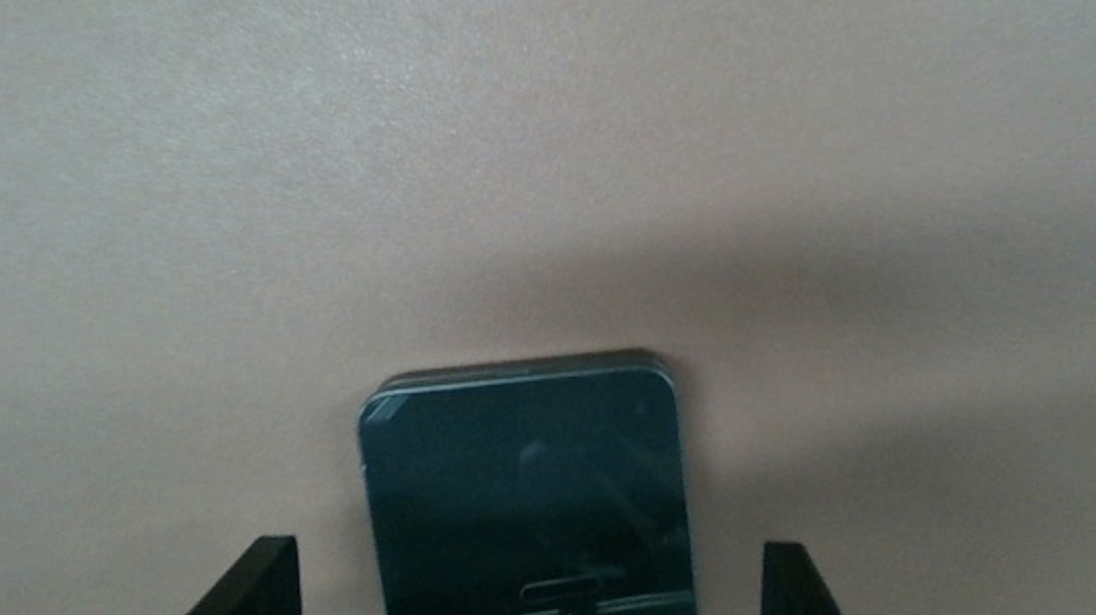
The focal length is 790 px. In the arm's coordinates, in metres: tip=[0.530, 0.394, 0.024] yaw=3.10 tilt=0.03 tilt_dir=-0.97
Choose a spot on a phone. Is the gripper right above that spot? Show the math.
Phone: pixel (532, 558)
Spot straight below the gripper: (542, 535)
Offset right in the picture ≈ -0.003 m
Offset up in the picture ≈ -0.005 m
Picture right, in the arm's axes = (cos(yaw), sin(yaw)) = (cos(3.10), sin(3.10)) = (-0.999, 0.042)
Picture up, in the arm's axes = (-sin(yaw), cos(yaw)) = (-0.042, -0.999)
Move = offset right * picture right + offset up * picture up = -0.003 * (-0.999, 0.042) + (-0.005) * (-0.042, -0.999) = (0.003, 0.005) m
Target = tip + move = (0.530, 0.394) + (0.003, 0.005) = (0.533, 0.399) m
Length of the move = sqrt(0.003^2 + 0.005^2) = 0.006 m
Lined up (within 0.02 m)? 0.006 < 0.02, so yes
